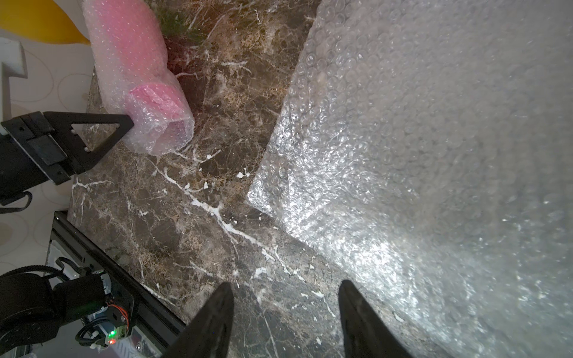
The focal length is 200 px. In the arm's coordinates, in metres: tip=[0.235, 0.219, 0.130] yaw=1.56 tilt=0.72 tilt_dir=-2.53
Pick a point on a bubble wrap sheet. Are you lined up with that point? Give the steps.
Bubble wrap sheet: pixel (414, 173)
Where the gripper would land if lowered vertically: (338, 245)
Gap right in the image ≈ 0.064 m
Gap up in the image ≈ 0.062 m
Image right, in the arm's axes = (cos(yaw), sin(yaw)) = (cos(1.56), sin(1.56)) = (0.011, 1.000)
Image up, in the arm's axes = (-sin(yaw), cos(yaw)) = (-1.000, 0.011)
Move = gap right × image right + gap up × image up = 0.064 × (0.011, 1.000) + 0.062 × (-1.000, 0.011) = (-0.061, 0.065) m
Goal = tip + move = (0.235, 0.219) + (-0.061, 0.065) = (0.174, 0.284) m
Length of the move = √((-0.061)² + 0.065²) = 0.089 m
Lined up (within 0.02 m)? 0.089 ≥ 0.02, so no
